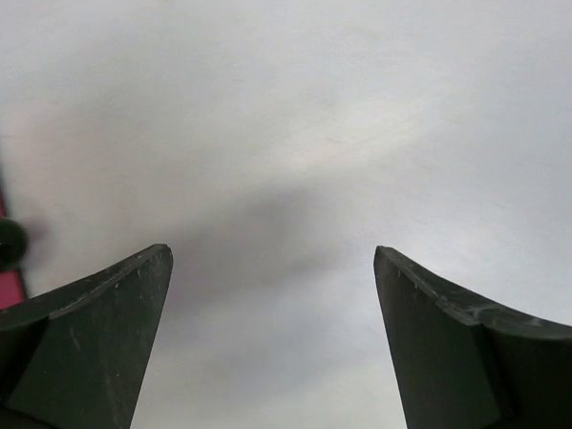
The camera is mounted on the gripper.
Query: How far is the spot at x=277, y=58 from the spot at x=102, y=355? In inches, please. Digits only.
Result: 7.1
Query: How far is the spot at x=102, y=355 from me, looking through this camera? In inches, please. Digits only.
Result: 3.8
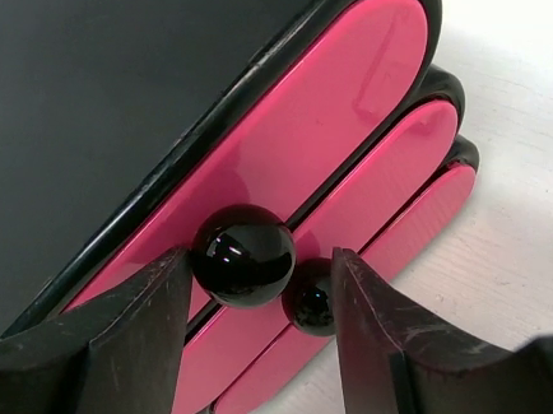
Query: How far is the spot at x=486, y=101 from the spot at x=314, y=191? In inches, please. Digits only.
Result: 6.8
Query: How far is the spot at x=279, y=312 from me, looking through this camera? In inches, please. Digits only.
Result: 8.2
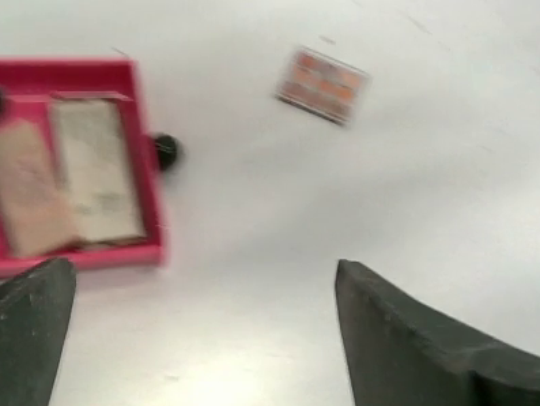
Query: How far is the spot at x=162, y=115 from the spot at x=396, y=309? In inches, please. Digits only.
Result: 14.6
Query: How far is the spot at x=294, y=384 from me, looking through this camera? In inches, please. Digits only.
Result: 14.0
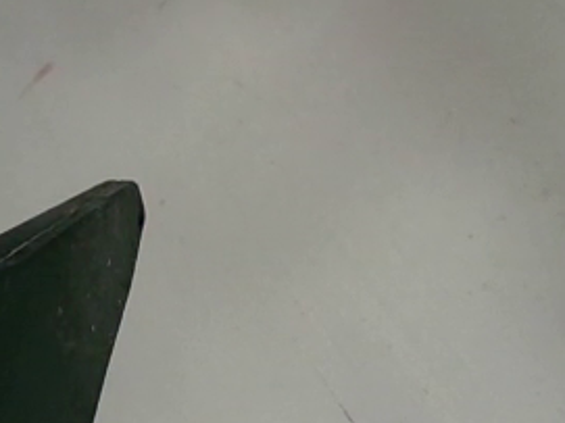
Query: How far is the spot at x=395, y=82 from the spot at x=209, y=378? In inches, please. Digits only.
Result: 6.7
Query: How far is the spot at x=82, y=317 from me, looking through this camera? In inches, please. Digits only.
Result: 5.2
